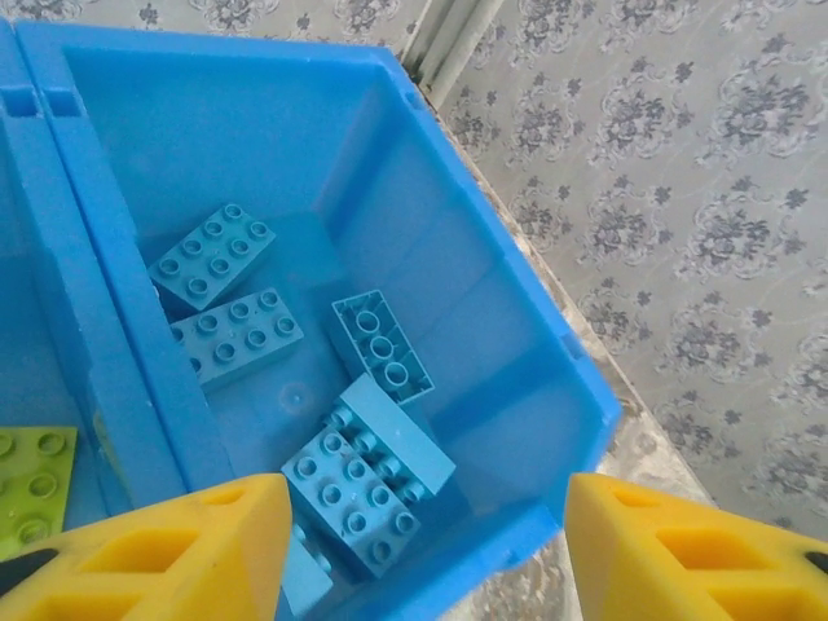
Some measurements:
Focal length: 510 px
Printed on a clear overhead transparency and flipped over, which side of the small teal lego seen at (220, 252) would the light blue brick seen at (386, 439) show up on, right or left? left
If you number the objects in this photo along a horizontal line so that the light blue brick seen at (386, 439) gets a smaller number than the small teal lego seen at (220, 252), do you start counting from the left or right? right
Reading the picture as a north-up map, is the small teal lego seen at (220, 252) further north than the light blue brick seen at (386, 439)? yes
In a top-to-bottom list of what's in the photo, would the small teal lego seen at (220, 252) be placed after the light blue brick seen at (386, 439)? no
